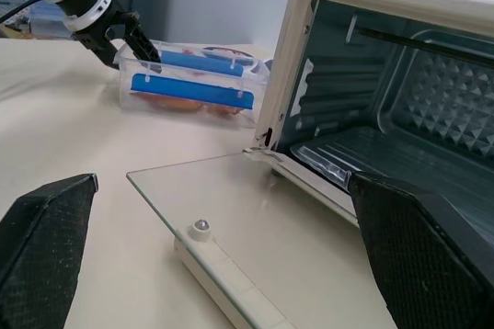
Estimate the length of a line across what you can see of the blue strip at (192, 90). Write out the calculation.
Real size ≈ 14.8 cm
Endpoints: (133, 81), (253, 101)
Size in the image = √((253 - 133)² + (101 - 81)²) = 122 px
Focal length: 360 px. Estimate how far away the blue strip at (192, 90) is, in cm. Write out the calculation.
Distance from the camera = focal length × real size / size in the image = 360 × 14.8 / 122 = 43.7 cm
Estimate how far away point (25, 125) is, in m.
0.383
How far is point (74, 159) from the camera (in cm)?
34.1
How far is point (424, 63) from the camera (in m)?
0.392
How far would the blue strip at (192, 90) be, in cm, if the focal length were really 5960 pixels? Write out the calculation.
Distance from the camera = focal length × real size / size in the image = 5960 × 14.8 / 122 = 723.0 cm
